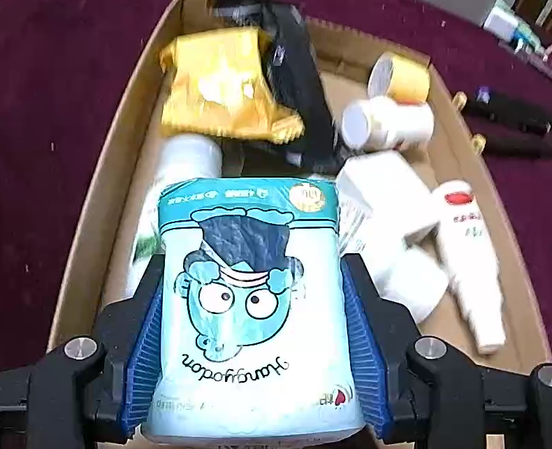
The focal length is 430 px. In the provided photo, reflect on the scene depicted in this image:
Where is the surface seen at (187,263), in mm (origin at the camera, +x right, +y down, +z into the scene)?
(-21, 9, 99)

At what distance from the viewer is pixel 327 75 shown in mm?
306

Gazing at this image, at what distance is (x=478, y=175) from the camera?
242mm

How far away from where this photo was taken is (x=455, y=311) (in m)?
0.206

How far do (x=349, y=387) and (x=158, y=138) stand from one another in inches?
6.52

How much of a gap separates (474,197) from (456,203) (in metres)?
0.018

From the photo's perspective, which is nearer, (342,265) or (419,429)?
(419,429)

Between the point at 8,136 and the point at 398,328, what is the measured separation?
19.7cm

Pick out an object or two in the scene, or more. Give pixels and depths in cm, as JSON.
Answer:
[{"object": "open cardboard box", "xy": [93, 218], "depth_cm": 14.6}, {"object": "white tube", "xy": [471, 250], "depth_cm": 20.4}, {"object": "pale blue tissue pack", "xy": [251, 308], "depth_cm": 9.9}, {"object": "yellow packet", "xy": [221, 90], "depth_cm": 19.1}]

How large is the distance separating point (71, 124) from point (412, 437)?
0.208 metres

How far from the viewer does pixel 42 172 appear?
18.0cm

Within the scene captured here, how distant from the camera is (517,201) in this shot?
297mm

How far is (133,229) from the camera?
179 mm

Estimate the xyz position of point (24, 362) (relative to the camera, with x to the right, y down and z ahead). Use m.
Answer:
(-0.089, 0.054, 0.131)

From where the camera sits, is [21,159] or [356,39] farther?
[356,39]

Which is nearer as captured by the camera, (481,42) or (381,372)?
(381,372)

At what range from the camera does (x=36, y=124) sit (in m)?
0.193

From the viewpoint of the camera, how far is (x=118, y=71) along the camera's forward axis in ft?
0.783
